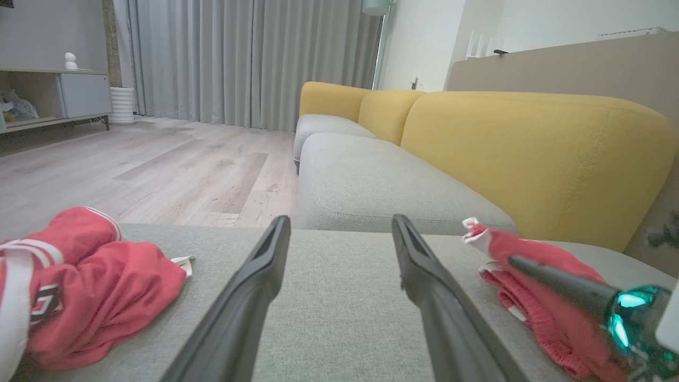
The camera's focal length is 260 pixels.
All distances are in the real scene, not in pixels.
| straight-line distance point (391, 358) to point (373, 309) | 52mm |
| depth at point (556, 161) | 642mm |
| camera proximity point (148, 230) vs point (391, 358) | Point (391, 358) |
